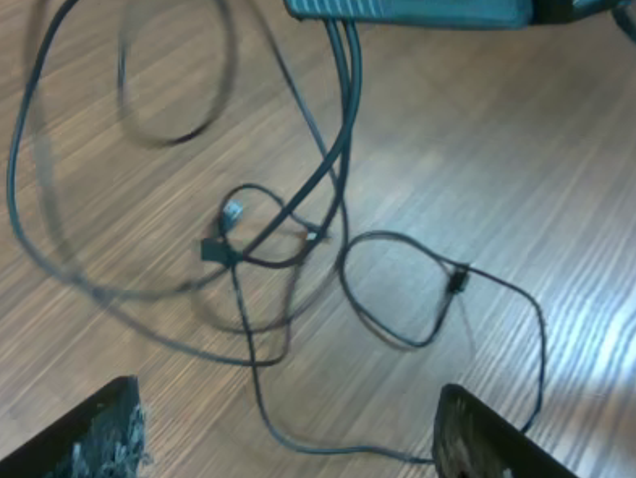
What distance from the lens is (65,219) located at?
0.38 m

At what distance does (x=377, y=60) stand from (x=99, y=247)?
334mm

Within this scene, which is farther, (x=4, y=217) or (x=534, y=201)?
(x=534, y=201)

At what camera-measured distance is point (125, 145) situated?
415 millimetres

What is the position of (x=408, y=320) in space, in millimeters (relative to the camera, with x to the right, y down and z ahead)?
(73, 66, 435)

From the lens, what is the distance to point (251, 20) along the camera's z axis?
0.51 m

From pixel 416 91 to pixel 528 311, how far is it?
240 mm

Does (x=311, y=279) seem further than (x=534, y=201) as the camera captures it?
No

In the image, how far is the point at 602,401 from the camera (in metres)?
0.47

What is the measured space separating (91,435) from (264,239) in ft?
1.16

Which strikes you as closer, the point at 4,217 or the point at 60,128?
the point at 4,217

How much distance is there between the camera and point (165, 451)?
34.3cm

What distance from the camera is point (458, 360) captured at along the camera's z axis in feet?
1.43

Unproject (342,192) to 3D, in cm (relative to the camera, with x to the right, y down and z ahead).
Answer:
(2.0, -4.0, 45.0)

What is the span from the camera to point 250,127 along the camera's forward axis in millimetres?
458

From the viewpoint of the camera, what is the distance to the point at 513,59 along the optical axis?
1.993 feet

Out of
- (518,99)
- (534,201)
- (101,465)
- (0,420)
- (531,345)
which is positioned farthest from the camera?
(518,99)

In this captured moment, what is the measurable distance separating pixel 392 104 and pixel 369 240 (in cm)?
15.4

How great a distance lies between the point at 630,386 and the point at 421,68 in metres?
0.36

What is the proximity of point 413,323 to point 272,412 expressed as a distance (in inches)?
5.40

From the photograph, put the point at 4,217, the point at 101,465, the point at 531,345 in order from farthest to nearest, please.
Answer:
the point at 531,345 → the point at 4,217 → the point at 101,465

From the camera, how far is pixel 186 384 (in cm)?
36.3

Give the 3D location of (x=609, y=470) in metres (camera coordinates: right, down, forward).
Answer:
(0.237, 0.189, 0.442)
